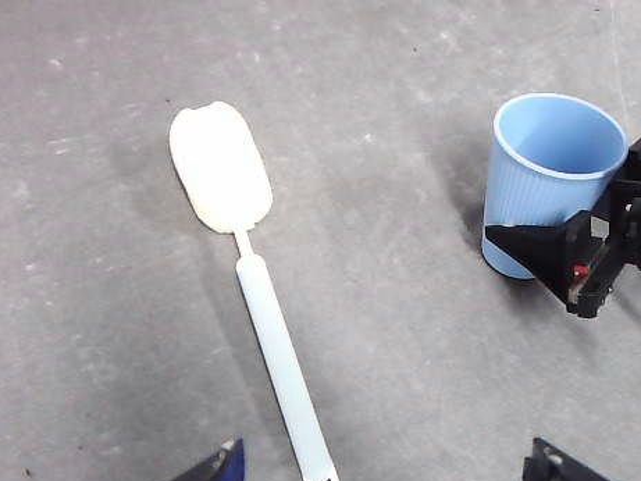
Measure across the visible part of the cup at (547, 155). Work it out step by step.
True size ≈ 12.1 cm
Edge pixels: (483, 254), (584, 100)
Size in pixels = √((584 − 483)² + (254 − 100)²) = 184 px
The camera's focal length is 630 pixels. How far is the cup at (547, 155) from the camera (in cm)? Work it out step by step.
Distance from the camera = focal length × true size ÷ size in pixels = 630 × 12.1 ÷ 184 = 41.4 cm
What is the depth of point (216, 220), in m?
0.429
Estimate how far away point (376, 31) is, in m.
0.585
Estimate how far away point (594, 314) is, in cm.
38.0
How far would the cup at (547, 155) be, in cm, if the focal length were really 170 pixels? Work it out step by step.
Distance from the camera = focal length × true size ÷ size in pixels = 170 × 12.1 ÷ 184 = 11.2 cm
